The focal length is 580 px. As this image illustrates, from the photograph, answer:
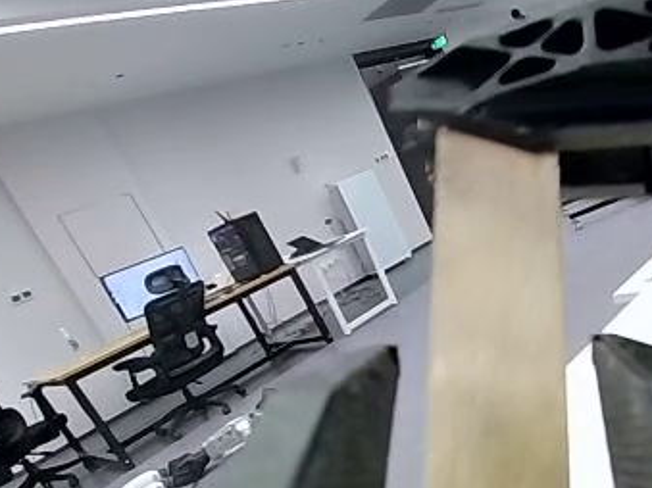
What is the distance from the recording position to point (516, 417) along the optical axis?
0.290 ft

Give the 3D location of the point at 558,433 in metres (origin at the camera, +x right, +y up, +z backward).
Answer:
(0.037, -0.030, -0.086)

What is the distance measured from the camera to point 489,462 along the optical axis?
0.282ft

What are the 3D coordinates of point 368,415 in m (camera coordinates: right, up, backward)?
(0.006, -0.025, -0.084)

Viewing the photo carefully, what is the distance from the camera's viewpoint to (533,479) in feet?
0.27

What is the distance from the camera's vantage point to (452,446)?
0.288 feet

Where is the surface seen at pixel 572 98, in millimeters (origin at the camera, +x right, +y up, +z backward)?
(47, 28, -111)

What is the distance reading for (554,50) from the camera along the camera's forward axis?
12.3 centimetres

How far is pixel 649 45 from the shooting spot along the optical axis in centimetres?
11.3

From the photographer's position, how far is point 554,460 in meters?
0.08

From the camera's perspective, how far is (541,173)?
11.0 cm

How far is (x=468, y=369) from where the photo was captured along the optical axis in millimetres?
95
